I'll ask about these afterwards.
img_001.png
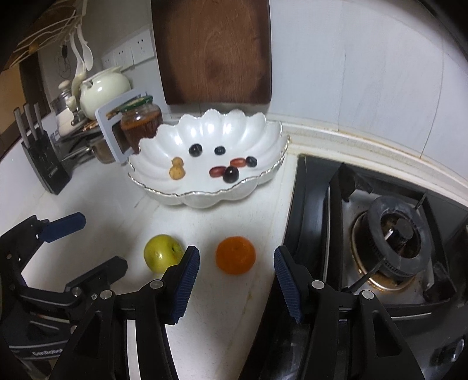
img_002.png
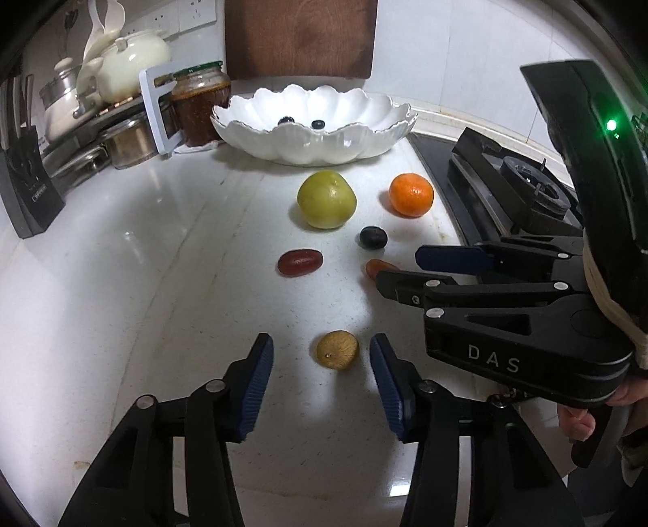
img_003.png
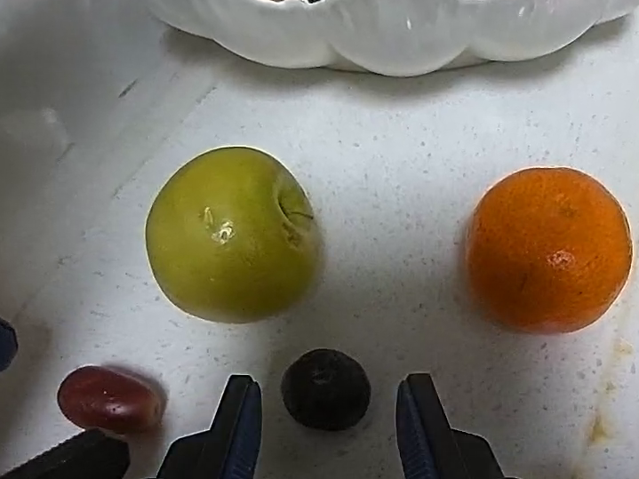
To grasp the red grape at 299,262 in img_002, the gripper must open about 1.9 cm.
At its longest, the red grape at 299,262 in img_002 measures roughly 3.3 cm.
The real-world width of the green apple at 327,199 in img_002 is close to 4.4 cm.
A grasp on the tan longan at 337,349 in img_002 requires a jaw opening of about 2.3 cm.
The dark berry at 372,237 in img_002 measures 2.4 cm across.
